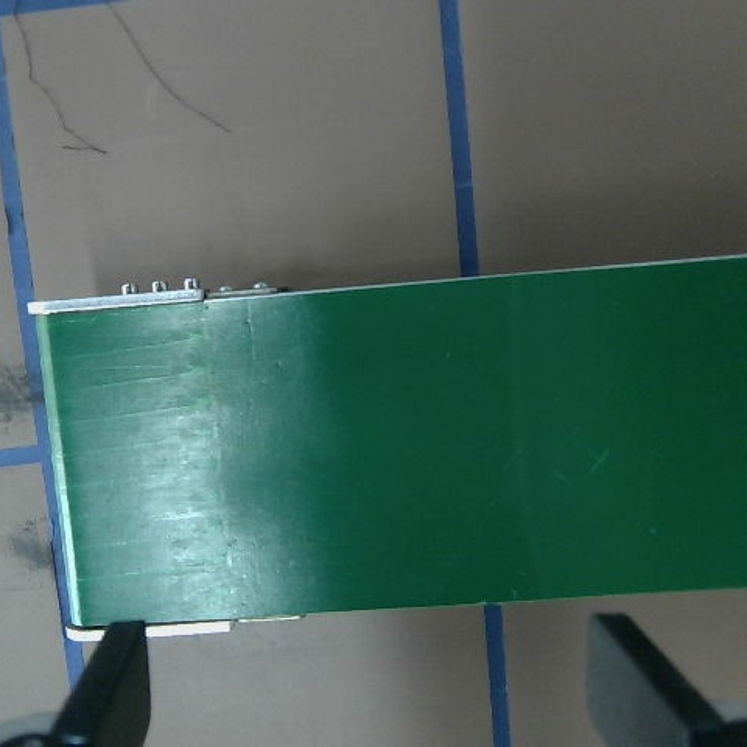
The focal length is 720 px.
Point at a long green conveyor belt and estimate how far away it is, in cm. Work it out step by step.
Pixel: (579, 431)
Endpoints: (418, 283), (444, 604)
Apparent span = √((444 − 418)² + (604 − 283)²) = 322 px
True span ≈ 14.8 cm
Depth = focal length × true span / apparent span = 720 × 14.8 / 322 = 33.1 cm
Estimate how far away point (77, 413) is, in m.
0.330
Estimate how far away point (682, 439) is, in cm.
32.5
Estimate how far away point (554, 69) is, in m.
0.374
